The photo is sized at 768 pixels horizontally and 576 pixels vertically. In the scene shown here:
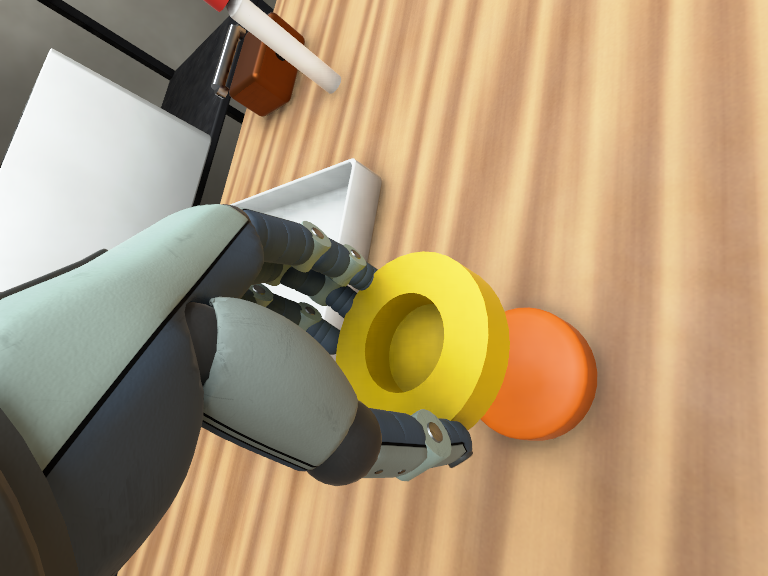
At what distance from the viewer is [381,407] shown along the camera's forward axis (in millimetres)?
150

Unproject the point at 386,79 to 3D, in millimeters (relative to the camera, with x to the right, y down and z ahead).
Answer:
(2, -198, 411)

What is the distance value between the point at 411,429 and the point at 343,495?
223mm

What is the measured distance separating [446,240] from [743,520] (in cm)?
20.6

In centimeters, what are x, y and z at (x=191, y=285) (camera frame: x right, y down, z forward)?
(-3.6, 0.0, 8.1)

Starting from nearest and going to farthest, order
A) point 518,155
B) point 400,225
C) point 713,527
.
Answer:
point 713,527
point 518,155
point 400,225

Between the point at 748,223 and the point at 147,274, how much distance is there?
23.0 centimetres

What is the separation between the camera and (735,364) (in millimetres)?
177

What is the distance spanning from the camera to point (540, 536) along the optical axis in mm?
208

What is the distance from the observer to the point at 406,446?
0.104 m

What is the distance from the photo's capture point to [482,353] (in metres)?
0.130

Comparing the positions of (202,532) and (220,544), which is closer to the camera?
(220,544)

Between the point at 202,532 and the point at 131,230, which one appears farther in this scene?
the point at 131,230

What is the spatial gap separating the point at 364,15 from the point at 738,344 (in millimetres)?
472

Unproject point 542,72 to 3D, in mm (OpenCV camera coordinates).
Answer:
(105, -143, 287)

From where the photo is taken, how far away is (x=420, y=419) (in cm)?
11.5

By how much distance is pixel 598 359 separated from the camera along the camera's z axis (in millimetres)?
213

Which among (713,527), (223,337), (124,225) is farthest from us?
(124,225)

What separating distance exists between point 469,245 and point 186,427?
0.242m

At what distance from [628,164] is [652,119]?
0.085 ft

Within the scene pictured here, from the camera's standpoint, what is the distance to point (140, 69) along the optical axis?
1.994 metres

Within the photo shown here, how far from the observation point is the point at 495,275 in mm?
267

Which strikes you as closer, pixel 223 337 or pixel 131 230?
pixel 223 337
